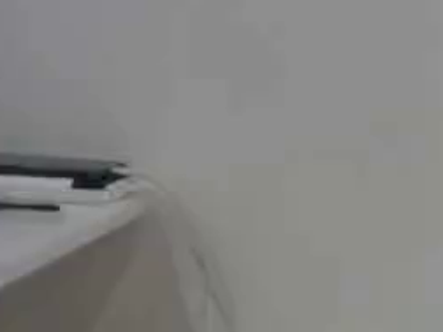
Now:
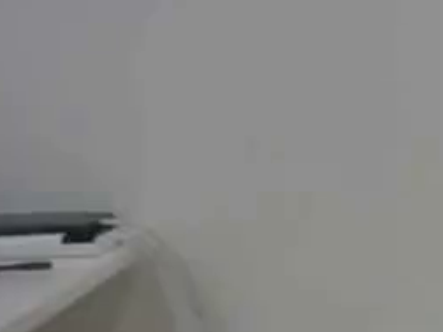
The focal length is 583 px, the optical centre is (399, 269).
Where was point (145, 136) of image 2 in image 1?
[163, 86]
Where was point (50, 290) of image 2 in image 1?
[55, 233]
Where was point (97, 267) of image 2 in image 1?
[104, 216]
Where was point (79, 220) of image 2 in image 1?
[90, 167]
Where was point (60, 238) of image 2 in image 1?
[69, 182]
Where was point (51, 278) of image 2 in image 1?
[57, 221]
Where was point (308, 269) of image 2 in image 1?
[318, 237]
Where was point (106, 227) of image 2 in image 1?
[116, 176]
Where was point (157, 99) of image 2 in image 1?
[178, 49]
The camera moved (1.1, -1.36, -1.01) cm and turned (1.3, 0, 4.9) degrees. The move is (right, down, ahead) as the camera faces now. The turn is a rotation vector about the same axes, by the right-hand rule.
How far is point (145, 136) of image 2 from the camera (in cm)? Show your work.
Same point in image 1: (163, 86)
Lens distortion: small
Without the rotation = (163, 86) rotated by (-1.3, 0, -4.9) degrees = (150, 121)
Shift in y = 121 - 136 = -15 px
Pixels from centre = 121 - 269 = -148 px
Depth = (focal length * move down - pixels from centre * move ahead) / shift = (583 * (-1.36) - (-148) * (-1.01)) / (-15) = (-792.88 - 149.48) / (-15) = -942.36 / (-15) = 62.8 cm
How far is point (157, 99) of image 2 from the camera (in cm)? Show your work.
Same point in image 1: (178, 49)
Lens distortion: small
Without the rotation = (178, 49) rotated by (-1.3, 0, -4.9) degrees = (162, 83)
Shift in y = 83 - 99 = -16 px
Pixels from centre = 83 - 269 = -186 px
Depth = (focal length * move down - pixels from centre * move ahead) / shift = (583 * (-1.36) - (-186) * (-1.01)) / (-16) = (-792.88 - 187.86) / (-16) = -980.74 / (-16) = 61.3 cm
